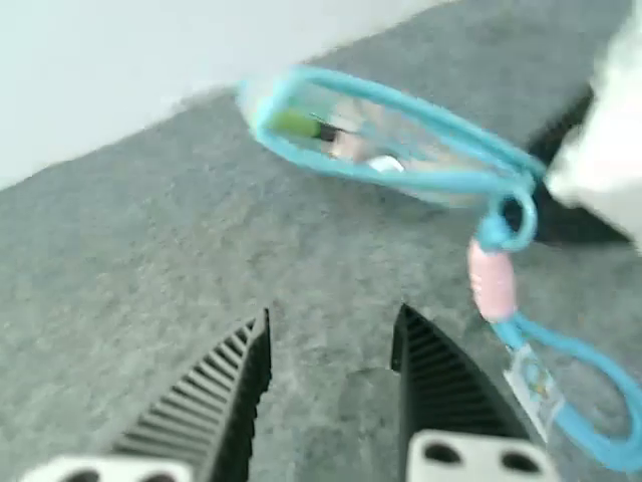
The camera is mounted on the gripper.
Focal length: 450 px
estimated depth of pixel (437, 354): 10.7 cm.
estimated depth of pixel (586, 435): 19.5 cm.
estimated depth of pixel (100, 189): 39.7 cm.
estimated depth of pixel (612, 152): 11.9 cm.
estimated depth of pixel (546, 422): 20.3 cm.
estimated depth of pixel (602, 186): 11.9 cm.
